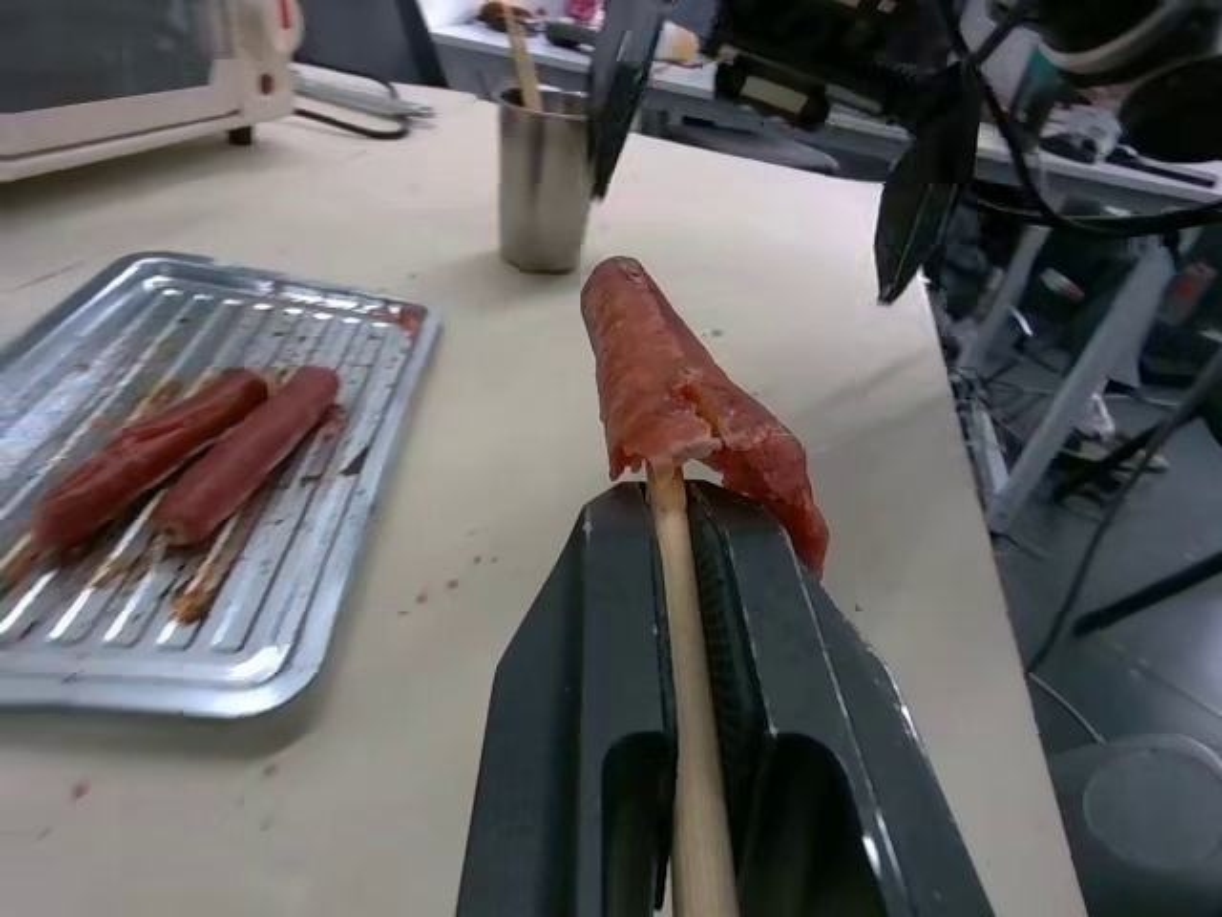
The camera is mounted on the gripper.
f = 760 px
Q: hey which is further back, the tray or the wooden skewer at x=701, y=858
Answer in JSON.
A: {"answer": "tray"}
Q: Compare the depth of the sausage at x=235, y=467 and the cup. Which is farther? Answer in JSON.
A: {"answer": "cup"}
